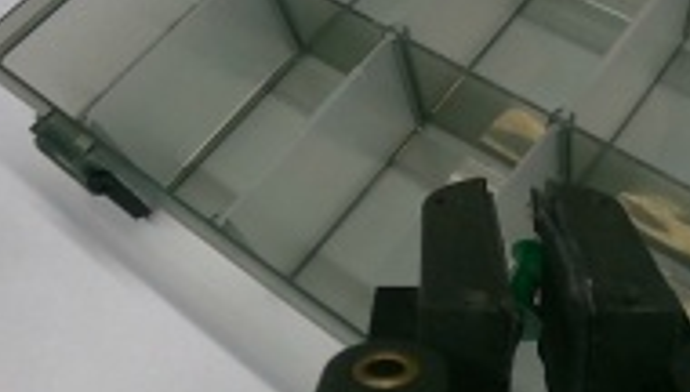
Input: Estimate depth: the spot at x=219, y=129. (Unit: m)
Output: 0.242
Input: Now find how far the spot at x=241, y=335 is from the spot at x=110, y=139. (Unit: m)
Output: 0.060
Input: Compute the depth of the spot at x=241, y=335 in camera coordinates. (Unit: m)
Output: 0.211
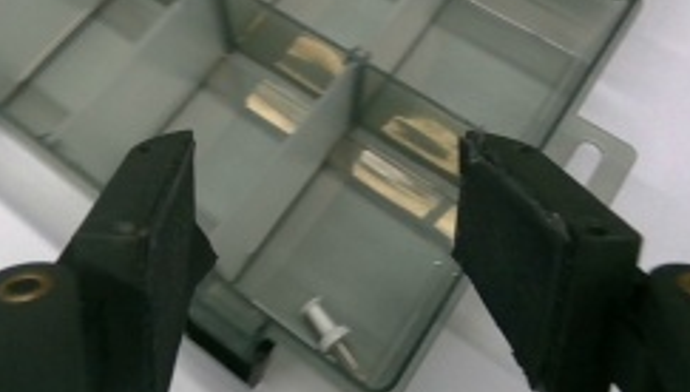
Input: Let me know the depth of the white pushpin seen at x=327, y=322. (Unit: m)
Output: 0.169
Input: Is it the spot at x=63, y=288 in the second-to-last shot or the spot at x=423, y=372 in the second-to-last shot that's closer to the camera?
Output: spot at x=423, y=372 in the second-to-last shot
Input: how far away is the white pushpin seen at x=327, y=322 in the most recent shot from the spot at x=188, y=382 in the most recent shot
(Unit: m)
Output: 0.041
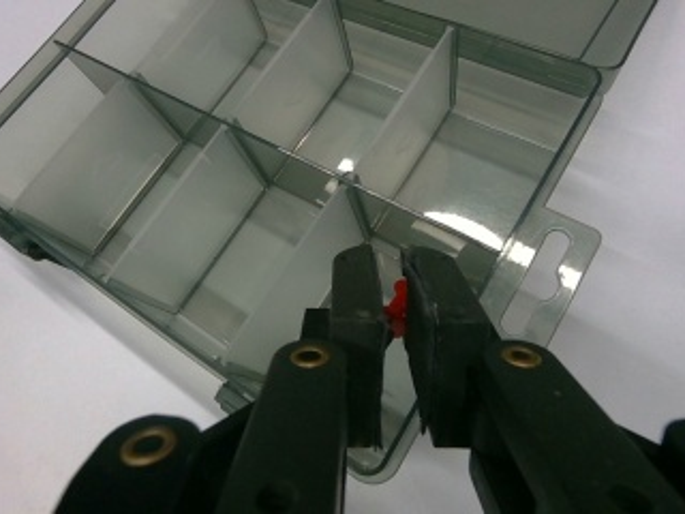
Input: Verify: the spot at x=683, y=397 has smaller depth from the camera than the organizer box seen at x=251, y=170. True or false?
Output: true
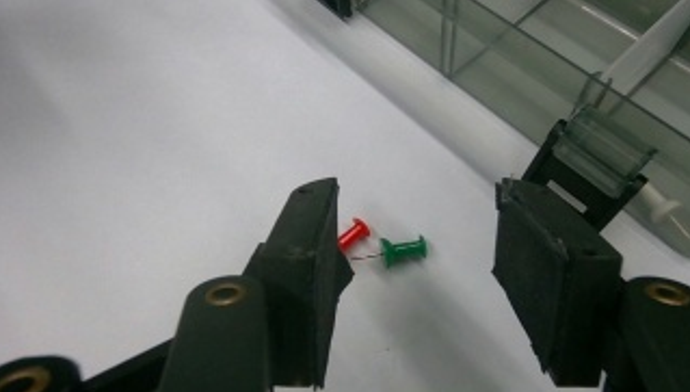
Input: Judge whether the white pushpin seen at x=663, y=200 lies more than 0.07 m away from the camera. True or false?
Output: true
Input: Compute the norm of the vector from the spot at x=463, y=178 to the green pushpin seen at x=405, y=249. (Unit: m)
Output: 0.033
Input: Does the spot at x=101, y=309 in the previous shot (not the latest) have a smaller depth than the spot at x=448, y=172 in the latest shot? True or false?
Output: false
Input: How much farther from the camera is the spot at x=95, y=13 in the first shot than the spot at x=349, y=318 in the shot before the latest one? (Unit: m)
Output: 0.170
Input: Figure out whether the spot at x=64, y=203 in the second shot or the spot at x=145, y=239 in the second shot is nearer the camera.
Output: spot at x=145, y=239 in the second shot
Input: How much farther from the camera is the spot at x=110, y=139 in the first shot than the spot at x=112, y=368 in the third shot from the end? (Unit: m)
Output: 0.139
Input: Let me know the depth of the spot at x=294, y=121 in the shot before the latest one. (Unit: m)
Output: 0.183
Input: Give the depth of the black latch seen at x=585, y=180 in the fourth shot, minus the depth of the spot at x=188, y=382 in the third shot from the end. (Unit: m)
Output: -0.046
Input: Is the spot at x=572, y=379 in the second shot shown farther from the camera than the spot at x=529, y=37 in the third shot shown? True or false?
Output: false
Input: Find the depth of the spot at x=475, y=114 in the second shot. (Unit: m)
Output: 0.195
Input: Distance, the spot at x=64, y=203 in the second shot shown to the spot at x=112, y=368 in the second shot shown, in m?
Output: 0.128
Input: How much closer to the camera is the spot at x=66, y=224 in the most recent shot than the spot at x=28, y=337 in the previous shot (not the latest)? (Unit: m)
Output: 0.029
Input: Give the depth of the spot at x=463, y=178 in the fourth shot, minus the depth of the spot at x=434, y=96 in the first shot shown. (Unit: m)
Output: -0.061
